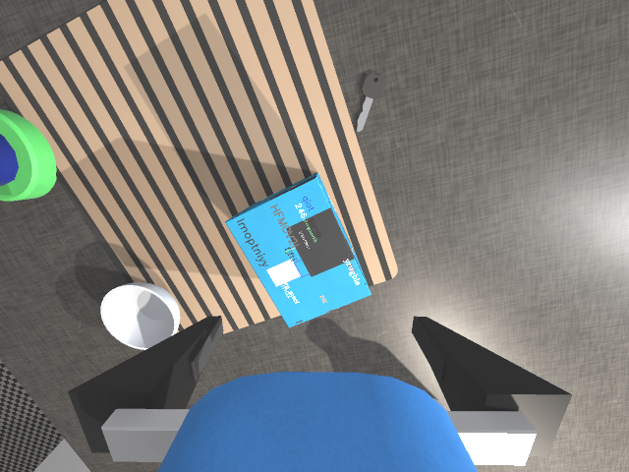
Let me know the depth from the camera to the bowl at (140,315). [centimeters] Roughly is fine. 30 cm.
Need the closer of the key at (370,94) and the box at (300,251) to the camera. The box.
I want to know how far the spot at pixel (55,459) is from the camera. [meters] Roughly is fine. 0.99 m.
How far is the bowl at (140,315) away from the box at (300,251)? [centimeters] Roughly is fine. 25 cm.
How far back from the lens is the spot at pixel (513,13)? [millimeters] 208 mm.
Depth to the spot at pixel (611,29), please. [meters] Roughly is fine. 0.21 m.
